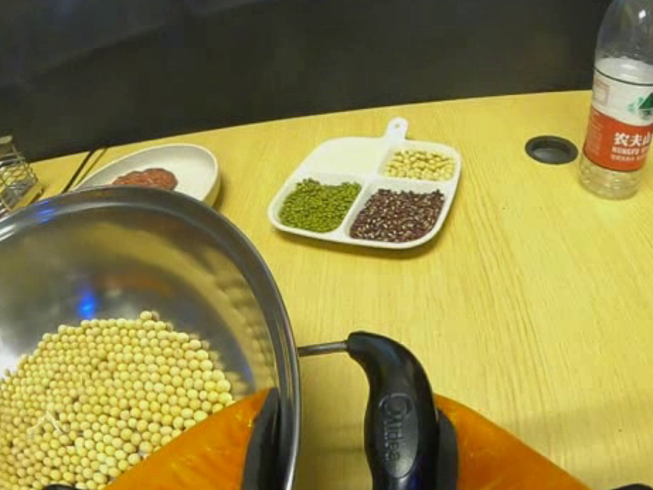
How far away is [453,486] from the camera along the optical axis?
8.5 cm

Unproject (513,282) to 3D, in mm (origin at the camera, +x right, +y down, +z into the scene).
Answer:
(136, 33, 314)

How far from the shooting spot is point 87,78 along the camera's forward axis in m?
0.589

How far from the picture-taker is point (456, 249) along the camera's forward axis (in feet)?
1.165

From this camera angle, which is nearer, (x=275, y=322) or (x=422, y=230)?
(x=275, y=322)

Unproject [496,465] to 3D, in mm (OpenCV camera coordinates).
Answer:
(39, 60, 91)

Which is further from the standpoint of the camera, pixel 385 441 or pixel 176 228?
pixel 176 228

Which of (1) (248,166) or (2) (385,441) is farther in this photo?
(1) (248,166)

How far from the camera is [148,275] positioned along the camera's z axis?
0.780ft

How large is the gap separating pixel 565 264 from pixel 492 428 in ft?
0.825

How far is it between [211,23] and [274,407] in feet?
1.859

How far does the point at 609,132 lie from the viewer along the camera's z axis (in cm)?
31.1

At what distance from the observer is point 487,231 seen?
36.2 cm

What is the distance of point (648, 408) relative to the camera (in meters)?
0.209

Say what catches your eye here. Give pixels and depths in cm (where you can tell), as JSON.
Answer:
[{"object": "water bottle", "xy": [623, 82]}, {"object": "pot", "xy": [60, 266], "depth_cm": 24.7}]

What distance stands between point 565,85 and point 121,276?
59.7 cm

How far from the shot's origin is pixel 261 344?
172 millimetres

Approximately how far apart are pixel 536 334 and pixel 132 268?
25.5cm
